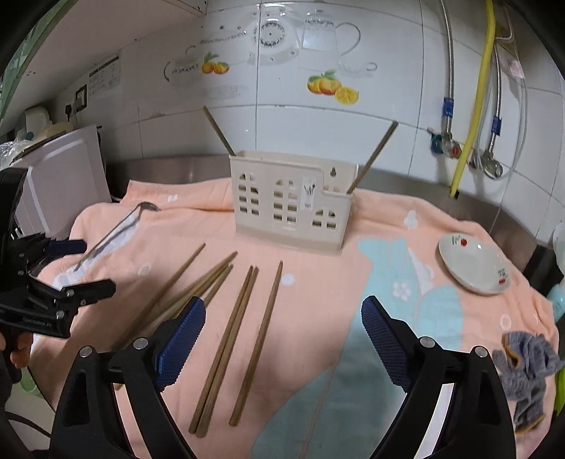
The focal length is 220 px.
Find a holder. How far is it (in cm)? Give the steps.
Pixel: (290, 201)
Endpoints: (232, 191), (351, 209)
Apparent size = sqrt((351 - 232)^2 + (209 - 191)^2) = 120 px
Actual size ≈ 18.9 cm
Distance = focal length * actual size / apparent size = 220 * 18.9 / 120 = 34.6 cm
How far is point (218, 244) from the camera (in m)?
0.36
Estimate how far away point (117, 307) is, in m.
0.23
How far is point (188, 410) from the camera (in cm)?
14.4
